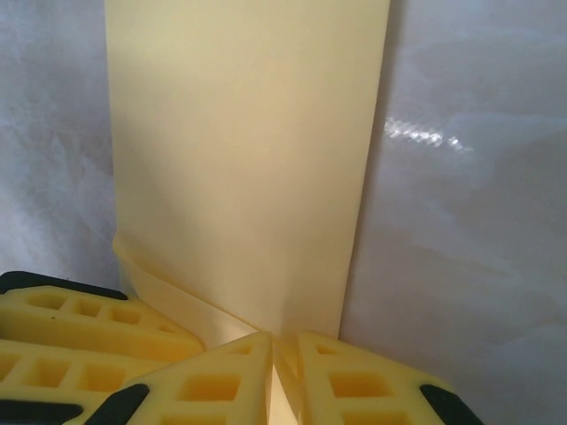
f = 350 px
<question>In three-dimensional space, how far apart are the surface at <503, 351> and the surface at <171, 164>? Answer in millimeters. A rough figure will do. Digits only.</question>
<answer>98</answer>
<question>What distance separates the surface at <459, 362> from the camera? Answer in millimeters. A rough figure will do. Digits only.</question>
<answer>74</answer>
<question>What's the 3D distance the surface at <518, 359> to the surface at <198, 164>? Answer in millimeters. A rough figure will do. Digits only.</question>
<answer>90</answer>
